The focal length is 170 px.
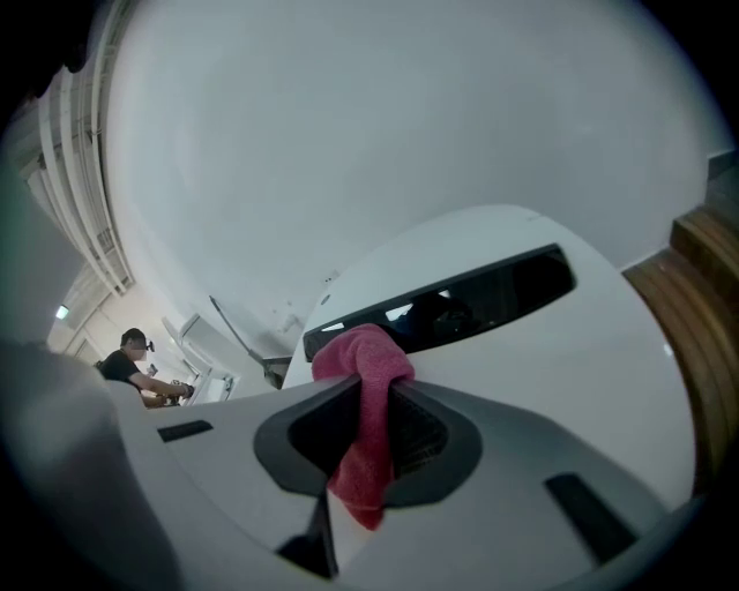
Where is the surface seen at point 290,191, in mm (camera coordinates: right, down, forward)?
(-204, -259, 384)

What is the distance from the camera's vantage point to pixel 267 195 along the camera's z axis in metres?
0.40

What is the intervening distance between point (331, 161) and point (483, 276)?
38.1cm

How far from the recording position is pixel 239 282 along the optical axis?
0.70m

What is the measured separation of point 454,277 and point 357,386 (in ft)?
0.35

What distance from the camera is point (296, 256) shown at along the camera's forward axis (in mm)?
526

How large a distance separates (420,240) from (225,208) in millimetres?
632

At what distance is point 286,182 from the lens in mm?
371

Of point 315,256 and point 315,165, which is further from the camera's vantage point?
point 315,256

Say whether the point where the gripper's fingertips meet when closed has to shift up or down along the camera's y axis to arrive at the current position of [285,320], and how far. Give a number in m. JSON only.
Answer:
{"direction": "down", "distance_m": 0.072}

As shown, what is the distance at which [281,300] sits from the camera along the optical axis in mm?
706

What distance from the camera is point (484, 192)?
0.29 meters

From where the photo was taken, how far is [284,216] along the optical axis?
0.44m

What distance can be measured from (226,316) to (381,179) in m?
1.30

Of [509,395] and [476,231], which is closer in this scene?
[509,395]

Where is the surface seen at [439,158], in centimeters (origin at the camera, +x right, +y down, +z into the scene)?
(13.4, -26.0, 27.6)

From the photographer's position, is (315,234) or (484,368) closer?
(484,368)

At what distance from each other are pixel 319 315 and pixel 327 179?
31.4 cm

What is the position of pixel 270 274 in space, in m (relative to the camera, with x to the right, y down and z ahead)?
(-0.380, -0.070, 0.608)

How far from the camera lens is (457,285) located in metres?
0.13

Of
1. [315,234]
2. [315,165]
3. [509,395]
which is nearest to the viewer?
[509,395]

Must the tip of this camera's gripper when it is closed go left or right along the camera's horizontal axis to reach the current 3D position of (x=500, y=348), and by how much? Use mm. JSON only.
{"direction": "right", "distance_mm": 96}

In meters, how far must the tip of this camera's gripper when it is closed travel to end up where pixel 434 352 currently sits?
0.06

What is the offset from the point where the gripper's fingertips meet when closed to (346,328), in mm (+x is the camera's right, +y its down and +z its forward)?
(-17, -16, 68)

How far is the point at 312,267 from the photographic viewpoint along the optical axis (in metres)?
0.54

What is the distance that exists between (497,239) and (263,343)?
138.2 centimetres

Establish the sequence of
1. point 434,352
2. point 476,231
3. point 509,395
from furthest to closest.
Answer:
point 476,231 > point 434,352 > point 509,395
